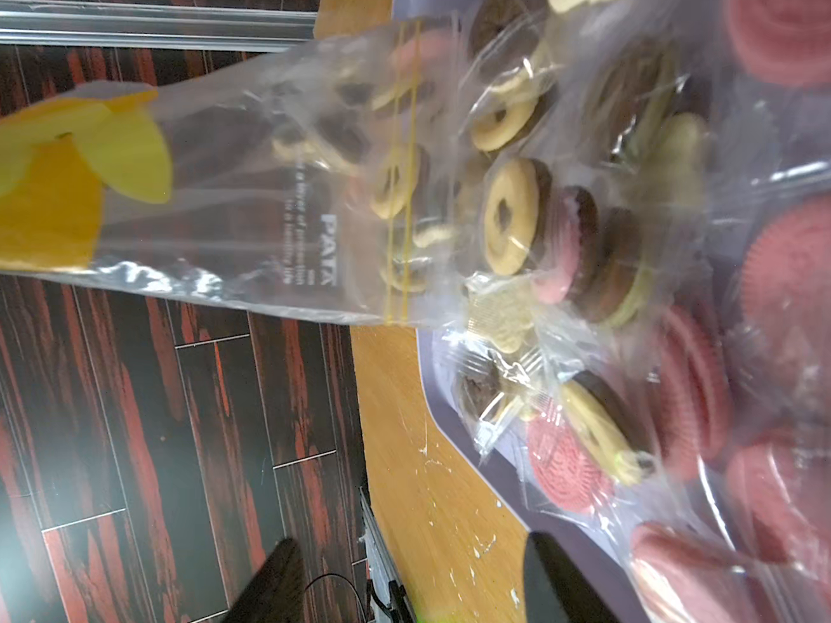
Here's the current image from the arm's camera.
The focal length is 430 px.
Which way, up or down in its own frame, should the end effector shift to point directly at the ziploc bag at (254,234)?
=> Up.
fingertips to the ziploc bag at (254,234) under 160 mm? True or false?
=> True.
